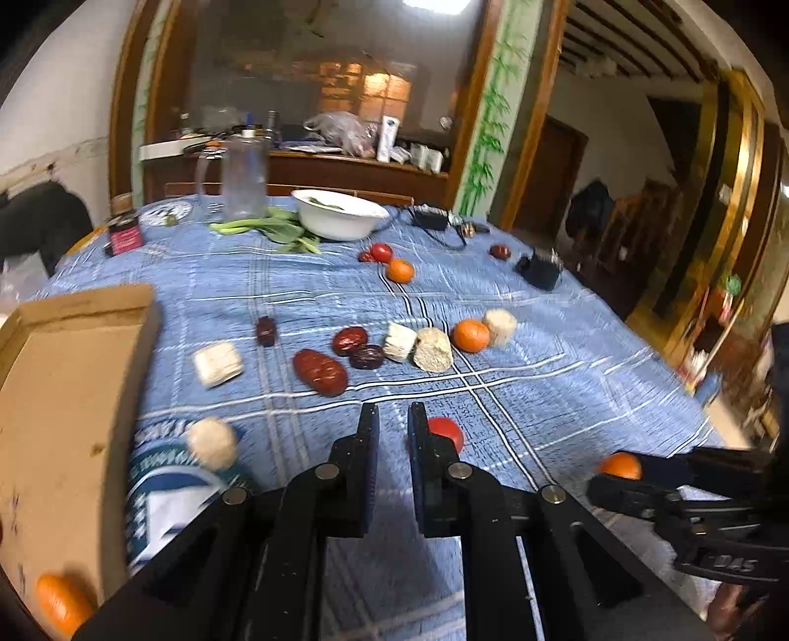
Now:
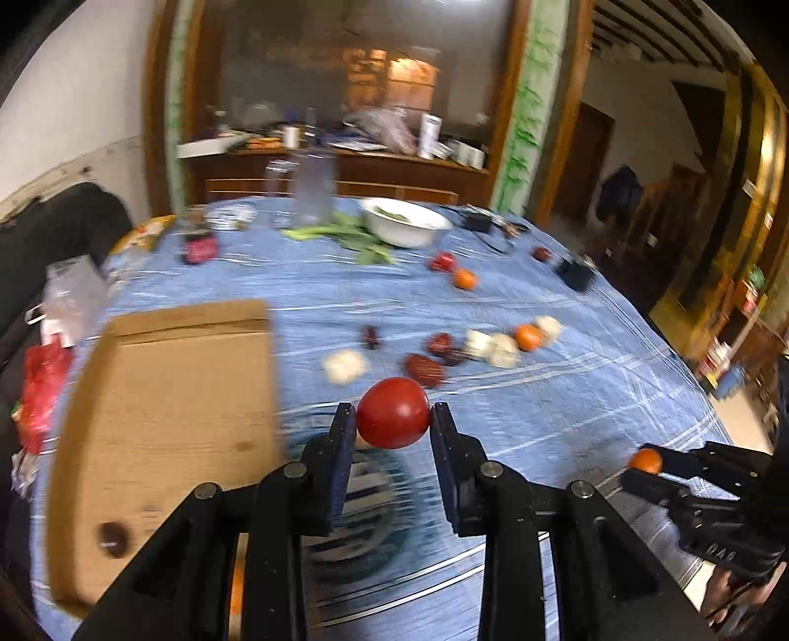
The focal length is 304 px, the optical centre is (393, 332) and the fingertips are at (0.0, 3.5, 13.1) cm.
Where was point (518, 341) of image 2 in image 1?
[458, 340]
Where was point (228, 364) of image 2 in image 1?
[109, 357]
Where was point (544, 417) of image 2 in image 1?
[492, 438]
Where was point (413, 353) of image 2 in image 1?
[306, 348]
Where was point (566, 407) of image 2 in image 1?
[525, 423]
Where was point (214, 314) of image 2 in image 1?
[102, 301]
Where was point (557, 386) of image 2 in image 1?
[512, 395]
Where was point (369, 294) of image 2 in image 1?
[280, 285]
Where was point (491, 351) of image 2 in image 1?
[420, 351]
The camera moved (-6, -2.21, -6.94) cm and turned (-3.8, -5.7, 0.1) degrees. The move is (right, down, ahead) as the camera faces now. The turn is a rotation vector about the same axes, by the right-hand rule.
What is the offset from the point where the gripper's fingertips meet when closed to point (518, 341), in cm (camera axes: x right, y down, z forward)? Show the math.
In image 1: (458, 340)
Lens distortion: too large to triangulate
Estimated depth ~ 33.9 cm
Right of the camera ~ 14.8 cm
Down from the camera ~ 1.1 cm
From the fingertips = (right, down, depth) - fingertips = (14.8, 1.1, 33.9) - (0.0, 3.5, 13.1) = (14.8, -2.4, 20.8) cm
Is that point where the fingertips would close? no
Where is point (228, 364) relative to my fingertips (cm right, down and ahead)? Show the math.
In image 1: (109, 357)
Lens distortion: too large to triangulate
Estimated depth ~ 26.3 cm
Right of the camera ~ -16.0 cm
Down from the camera ~ 3.1 cm
From the fingertips = (right, down, depth) - fingertips = (-16.0, 3.1, 26.3) - (0.0, 3.5, 13.1) = (-16.0, -0.4, 13.2) cm
Is that point where the fingertips would close? no
